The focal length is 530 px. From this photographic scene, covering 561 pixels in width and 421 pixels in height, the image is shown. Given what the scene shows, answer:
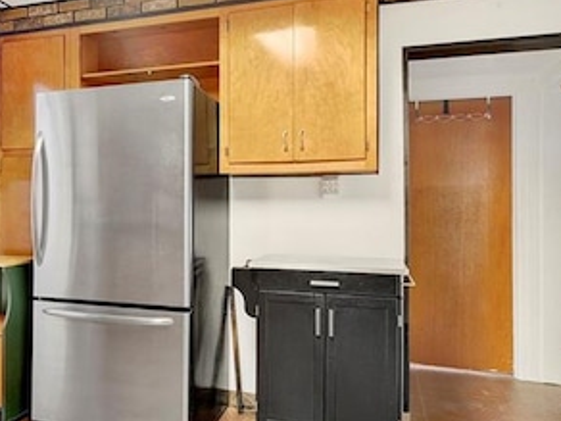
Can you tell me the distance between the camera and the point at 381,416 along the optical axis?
2746 mm

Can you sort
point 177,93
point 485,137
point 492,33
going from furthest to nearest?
point 485,137 > point 492,33 > point 177,93

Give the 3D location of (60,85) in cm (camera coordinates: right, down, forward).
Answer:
(-142, -81, 324)

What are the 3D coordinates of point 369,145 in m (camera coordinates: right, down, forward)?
(0.43, -0.34, 2.98)

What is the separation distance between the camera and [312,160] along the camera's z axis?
301 cm

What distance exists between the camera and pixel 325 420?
2794mm

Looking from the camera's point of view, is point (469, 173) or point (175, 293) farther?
point (469, 173)

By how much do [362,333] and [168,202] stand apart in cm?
115

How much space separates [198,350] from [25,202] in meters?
1.66

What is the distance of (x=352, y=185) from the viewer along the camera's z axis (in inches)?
131

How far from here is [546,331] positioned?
4423 millimetres

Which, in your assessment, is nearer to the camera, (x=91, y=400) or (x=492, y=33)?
(x=91, y=400)

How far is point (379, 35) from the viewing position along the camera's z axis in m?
3.23

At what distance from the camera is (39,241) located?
2.74m

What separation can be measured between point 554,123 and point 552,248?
3.01ft

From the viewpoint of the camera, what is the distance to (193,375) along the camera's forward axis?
2684mm

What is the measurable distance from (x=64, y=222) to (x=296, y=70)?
1522mm

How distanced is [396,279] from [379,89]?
1.12 metres

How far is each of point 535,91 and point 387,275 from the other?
253 centimetres

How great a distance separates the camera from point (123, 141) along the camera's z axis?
105 inches

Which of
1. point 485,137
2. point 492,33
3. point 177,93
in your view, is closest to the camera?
point 177,93

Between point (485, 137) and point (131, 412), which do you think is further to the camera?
point (485, 137)

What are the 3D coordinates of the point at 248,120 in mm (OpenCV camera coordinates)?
(-202, -508, 3062)
